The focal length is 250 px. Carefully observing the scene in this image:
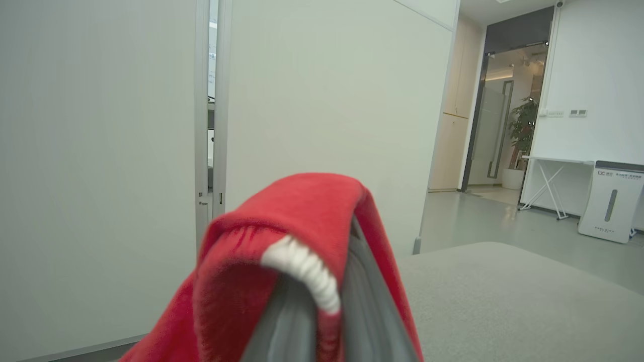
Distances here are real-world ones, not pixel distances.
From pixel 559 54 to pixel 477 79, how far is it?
1089 mm

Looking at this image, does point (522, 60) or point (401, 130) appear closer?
point (401, 130)

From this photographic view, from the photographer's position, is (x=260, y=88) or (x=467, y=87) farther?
(x=467, y=87)

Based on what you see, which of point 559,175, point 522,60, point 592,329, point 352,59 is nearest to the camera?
point 592,329

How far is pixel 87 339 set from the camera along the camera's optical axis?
0.641 meters

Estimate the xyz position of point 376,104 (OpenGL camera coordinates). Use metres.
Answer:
(0.211, 0.292, -0.943)

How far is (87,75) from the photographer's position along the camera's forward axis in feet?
1.774

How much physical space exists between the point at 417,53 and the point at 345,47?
349 mm

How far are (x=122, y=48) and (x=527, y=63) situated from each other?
465.9 cm

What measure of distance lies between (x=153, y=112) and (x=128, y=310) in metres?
0.562

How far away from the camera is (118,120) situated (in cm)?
58.9

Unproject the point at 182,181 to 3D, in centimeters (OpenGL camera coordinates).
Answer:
(-39.0, -0.3, -68.9)

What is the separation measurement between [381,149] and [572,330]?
73.6 cm

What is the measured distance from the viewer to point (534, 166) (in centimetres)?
285.6

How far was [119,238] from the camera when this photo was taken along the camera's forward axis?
0.637 metres

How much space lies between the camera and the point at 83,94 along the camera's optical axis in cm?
54.5

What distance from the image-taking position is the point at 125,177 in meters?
0.619

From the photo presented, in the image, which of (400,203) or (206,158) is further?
(400,203)

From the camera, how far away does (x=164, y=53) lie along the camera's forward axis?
1.991ft

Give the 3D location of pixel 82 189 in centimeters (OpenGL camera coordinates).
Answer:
(-58.2, -2.2, -57.9)

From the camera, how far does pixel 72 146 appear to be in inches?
21.78

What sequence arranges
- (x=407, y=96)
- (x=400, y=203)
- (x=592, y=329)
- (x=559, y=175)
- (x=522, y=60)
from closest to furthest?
1. (x=592, y=329)
2. (x=407, y=96)
3. (x=400, y=203)
4. (x=559, y=175)
5. (x=522, y=60)

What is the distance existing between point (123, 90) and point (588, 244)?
10.584ft
